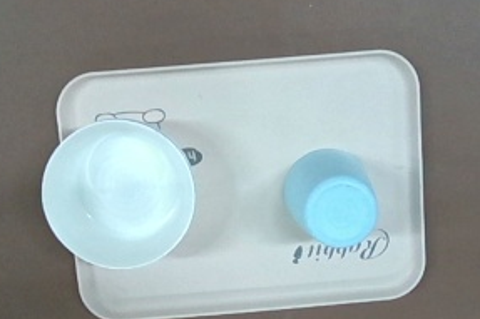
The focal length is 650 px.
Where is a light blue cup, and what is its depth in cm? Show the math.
Position in the image: (330, 196)
Endpoints: (295, 216), (369, 180)
Span in pixels = sqrt((369 - 295)^2 + (216 - 180)^2) = 82 px
Actual span ≈ 6.2 cm
Distance from the camera = focal length * actual span / span in pixels = 650 * 6.2 / 82 = 49.1 cm
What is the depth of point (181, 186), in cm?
53.2
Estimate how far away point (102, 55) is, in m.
0.54
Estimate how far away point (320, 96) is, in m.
0.55
